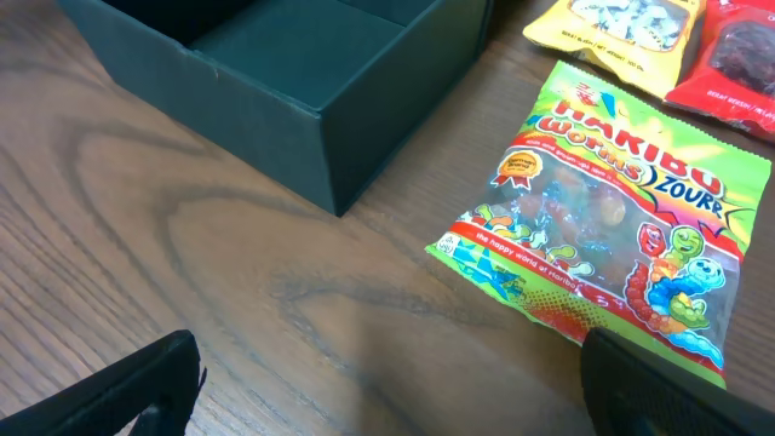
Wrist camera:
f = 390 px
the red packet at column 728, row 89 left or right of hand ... right
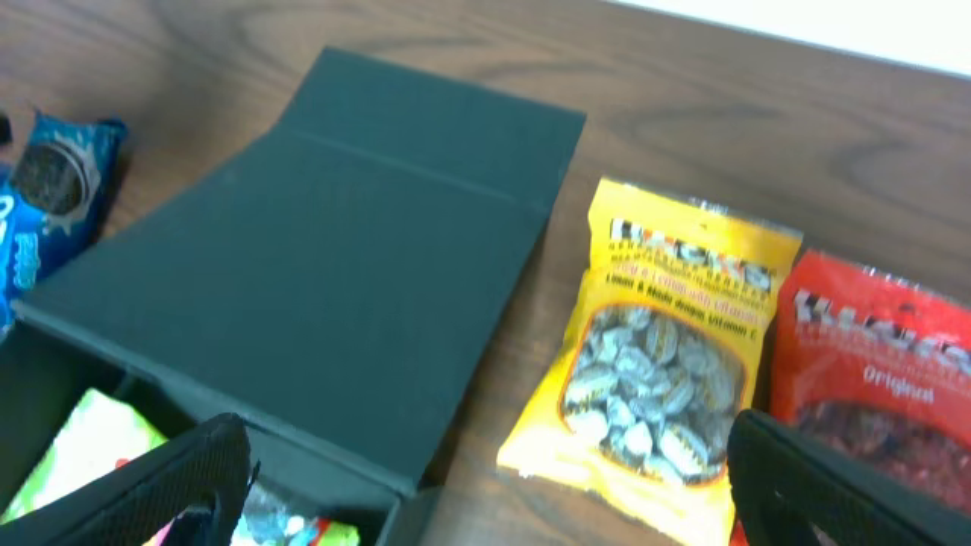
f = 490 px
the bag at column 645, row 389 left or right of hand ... right
